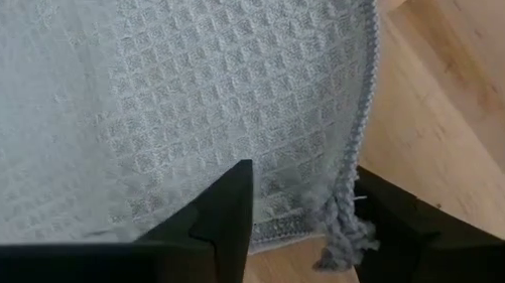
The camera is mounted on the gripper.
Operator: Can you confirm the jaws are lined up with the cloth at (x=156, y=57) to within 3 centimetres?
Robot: Nope
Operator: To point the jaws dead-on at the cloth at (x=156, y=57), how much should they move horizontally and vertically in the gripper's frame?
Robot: 5.1 centimetres to the left and 3.3 centimetres up
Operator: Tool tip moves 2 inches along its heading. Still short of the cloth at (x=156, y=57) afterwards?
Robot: Nope
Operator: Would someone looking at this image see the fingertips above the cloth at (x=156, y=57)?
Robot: Nope
